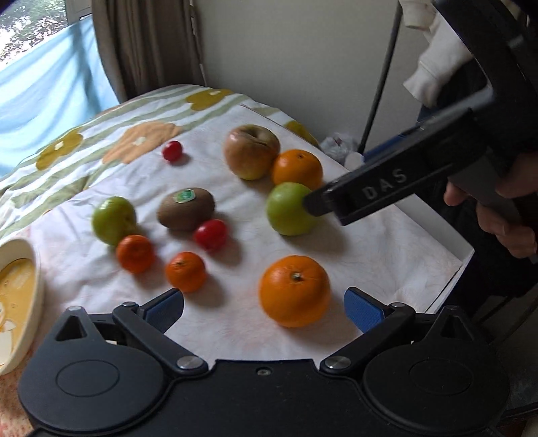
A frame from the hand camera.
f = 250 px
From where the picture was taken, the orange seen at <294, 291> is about 0.171 metres away.
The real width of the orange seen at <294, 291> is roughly 0.055 metres.
